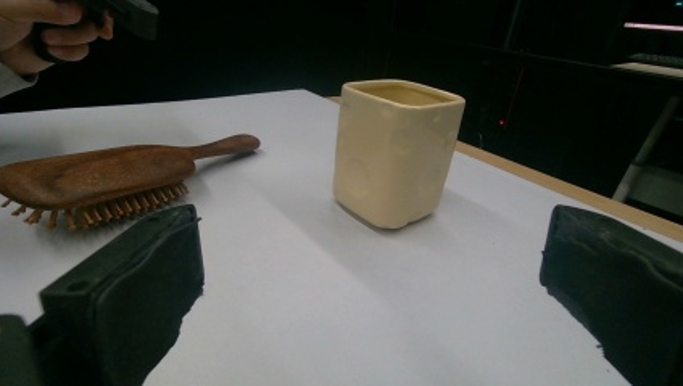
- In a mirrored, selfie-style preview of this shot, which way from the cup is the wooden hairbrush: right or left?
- Right.
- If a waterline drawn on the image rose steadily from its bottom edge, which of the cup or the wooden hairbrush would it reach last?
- The cup.
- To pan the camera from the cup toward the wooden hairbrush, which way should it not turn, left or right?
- Right.
